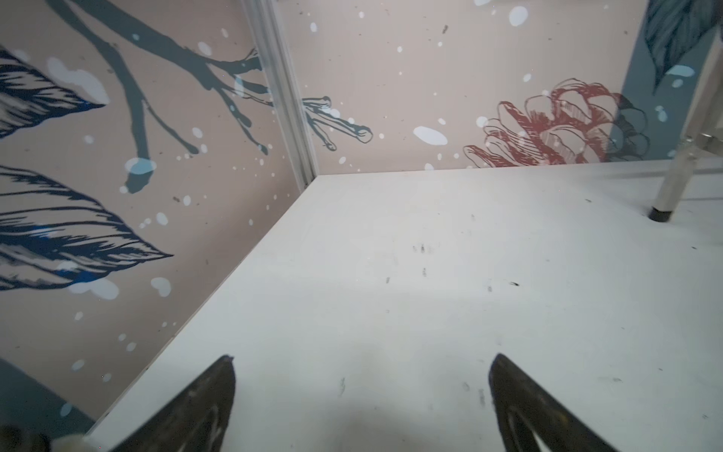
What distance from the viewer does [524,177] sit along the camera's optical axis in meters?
0.397

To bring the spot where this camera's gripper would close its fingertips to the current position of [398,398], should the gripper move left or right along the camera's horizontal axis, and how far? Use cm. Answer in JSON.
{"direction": "right", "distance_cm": 2.8}

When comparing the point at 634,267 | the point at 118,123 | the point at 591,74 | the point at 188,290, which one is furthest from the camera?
the point at 591,74

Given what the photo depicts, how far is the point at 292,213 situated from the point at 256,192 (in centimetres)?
8.3

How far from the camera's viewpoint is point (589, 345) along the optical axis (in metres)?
0.188

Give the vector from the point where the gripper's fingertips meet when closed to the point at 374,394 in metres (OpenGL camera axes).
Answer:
(0.011, -0.068, -0.091)

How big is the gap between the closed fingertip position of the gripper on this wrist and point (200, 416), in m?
0.050

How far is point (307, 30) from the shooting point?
0.452m

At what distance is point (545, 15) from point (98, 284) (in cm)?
63.5

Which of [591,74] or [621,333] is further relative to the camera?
[591,74]

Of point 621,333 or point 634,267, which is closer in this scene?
point 621,333

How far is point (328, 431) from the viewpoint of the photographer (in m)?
0.172

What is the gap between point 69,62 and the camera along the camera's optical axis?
0.233 meters

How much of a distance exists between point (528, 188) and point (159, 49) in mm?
512

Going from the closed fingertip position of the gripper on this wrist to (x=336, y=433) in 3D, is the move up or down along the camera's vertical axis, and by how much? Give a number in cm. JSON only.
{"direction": "down", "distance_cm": 8.2}

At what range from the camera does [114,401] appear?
263mm

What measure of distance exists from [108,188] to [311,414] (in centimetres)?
28.5

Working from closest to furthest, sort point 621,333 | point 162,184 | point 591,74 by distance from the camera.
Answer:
point 621,333 → point 162,184 → point 591,74

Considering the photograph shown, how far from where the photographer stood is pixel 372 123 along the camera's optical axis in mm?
504

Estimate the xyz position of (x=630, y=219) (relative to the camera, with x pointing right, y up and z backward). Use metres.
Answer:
(0.304, 0.000, -0.286)

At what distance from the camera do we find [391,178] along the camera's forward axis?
47.6 cm

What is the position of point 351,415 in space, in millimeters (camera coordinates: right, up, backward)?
(-6, -127, -177)

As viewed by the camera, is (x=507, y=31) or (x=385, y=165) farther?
(x=385, y=165)

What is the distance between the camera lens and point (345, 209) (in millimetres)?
411

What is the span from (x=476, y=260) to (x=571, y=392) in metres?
0.127

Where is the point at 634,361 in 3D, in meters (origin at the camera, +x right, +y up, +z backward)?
(0.189, -0.091, -0.175)

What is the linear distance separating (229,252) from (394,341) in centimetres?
30.4
